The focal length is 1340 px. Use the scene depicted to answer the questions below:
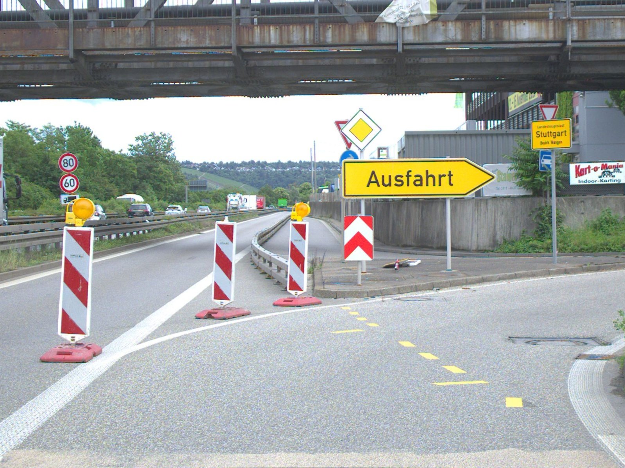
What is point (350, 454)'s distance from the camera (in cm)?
828

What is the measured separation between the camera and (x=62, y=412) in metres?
9.87

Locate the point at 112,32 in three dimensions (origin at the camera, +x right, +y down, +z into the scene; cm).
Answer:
(-612, -613, 4094)

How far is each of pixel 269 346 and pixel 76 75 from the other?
3075 centimetres

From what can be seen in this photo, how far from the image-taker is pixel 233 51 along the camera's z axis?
42082 mm

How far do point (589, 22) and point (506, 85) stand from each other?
7.71m

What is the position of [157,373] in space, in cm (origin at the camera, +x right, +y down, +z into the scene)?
(-143, 128, 1234)

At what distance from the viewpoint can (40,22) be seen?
4102cm

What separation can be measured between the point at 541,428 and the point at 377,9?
37.2 m

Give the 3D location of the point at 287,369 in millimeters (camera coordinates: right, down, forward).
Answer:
(-234, 1250, 12441)

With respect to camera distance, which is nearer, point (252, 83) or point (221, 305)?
point (221, 305)

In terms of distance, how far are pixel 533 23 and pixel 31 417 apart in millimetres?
32288

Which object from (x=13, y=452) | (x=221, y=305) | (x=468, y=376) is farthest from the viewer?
(x=221, y=305)

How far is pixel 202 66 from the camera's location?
45.3 m

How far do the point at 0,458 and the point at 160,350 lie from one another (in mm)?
5792

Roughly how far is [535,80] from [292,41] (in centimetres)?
881

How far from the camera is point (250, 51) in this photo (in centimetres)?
4113

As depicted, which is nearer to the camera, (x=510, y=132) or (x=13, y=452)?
(x=13, y=452)

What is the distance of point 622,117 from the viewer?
247ft

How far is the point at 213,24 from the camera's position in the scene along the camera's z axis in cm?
4660

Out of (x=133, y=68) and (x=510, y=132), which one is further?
(x=510, y=132)

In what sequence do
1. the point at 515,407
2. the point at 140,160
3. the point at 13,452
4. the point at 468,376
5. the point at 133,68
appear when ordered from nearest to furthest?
the point at 13,452 → the point at 515,407 → the point at 468,376 → the point at 140,160 → the point at 133,68

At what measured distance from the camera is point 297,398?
10615 mm
